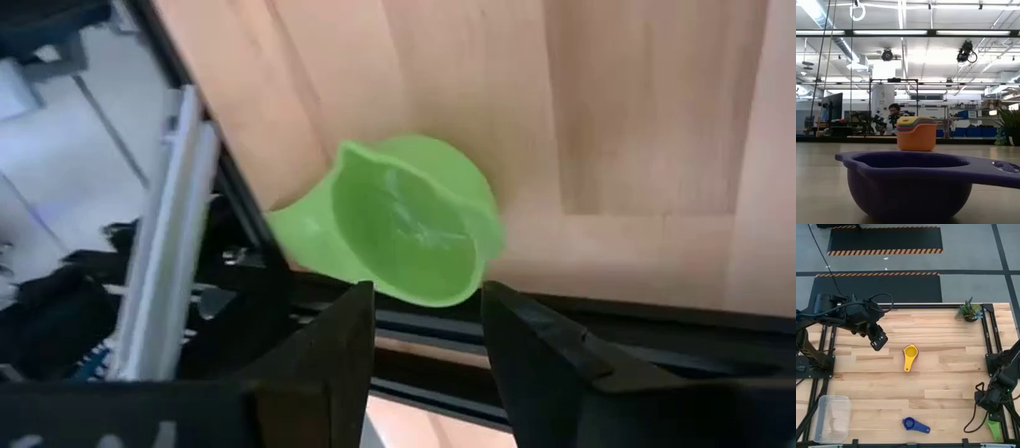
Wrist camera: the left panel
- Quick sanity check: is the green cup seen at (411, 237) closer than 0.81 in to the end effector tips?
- nope
